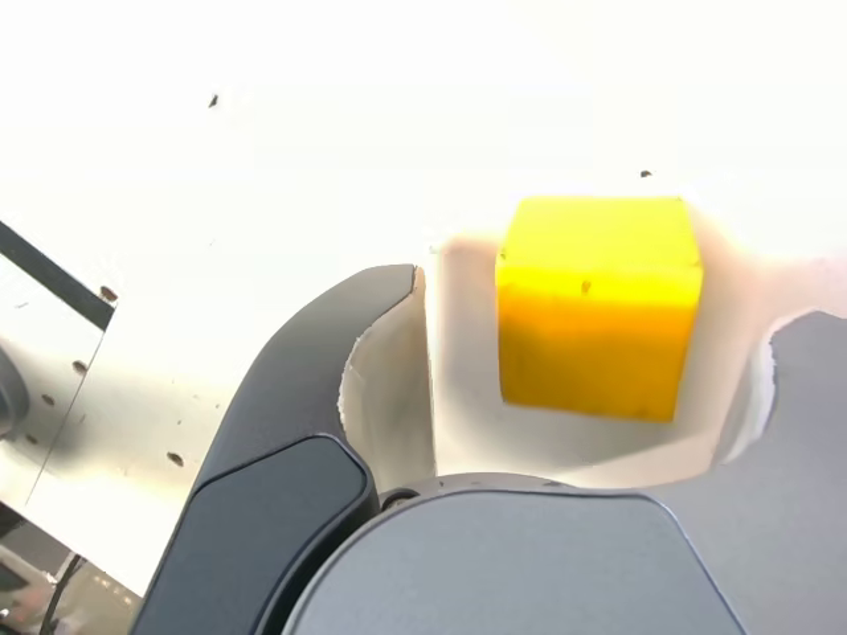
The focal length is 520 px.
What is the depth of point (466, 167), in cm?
13.9
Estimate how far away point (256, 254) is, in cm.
17.9
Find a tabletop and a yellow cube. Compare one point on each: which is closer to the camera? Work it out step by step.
Tabletop: pixel (331, 172), depth ≈ 15.2 cm
Yellow cube: pixel (600, 310), depth ≈ 10.2 cm
Comparison: 10.2 < 15.2
Closer to the camera: yellow cube
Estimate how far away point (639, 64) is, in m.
0.114
